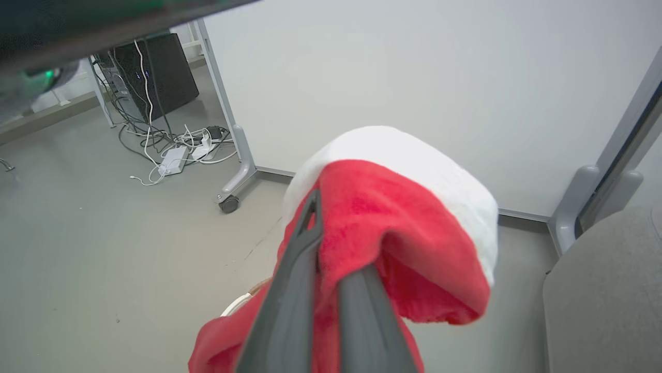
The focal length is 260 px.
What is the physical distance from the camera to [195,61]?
2614 millimetres

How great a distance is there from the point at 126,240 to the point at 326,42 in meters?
0.884

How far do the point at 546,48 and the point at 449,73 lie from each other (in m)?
0.167

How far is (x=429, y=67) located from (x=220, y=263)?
72.6 centimetres

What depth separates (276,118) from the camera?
0.781 metres

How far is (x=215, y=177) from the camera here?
1.068 meters

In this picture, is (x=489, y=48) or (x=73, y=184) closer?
(x=489, y=48)

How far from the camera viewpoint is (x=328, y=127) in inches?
28.54

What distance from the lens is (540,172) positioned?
0.571 meters

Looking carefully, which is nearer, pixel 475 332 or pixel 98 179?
pixel 475 332

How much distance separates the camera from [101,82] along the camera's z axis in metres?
1.490

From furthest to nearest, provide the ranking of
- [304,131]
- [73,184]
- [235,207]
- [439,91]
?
[73,184], [235,207], [304,131], [439,91]

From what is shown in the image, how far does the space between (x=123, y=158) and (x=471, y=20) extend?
62.29 inches

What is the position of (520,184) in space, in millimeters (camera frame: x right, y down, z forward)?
(468, -1, 606)

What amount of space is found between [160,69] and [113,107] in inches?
16.09

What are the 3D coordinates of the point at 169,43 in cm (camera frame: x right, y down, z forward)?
(-113.6, -100.6, 175.6)

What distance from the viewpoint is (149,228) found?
863mm

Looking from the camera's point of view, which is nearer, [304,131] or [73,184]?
[304,131]

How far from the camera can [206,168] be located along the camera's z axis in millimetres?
1132

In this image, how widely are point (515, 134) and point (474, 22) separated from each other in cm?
25.2

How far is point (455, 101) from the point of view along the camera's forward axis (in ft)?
1.815

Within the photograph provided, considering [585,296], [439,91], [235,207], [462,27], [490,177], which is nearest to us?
[585,296]

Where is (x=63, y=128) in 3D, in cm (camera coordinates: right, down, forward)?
(-200.3, -43.0, 181.6)
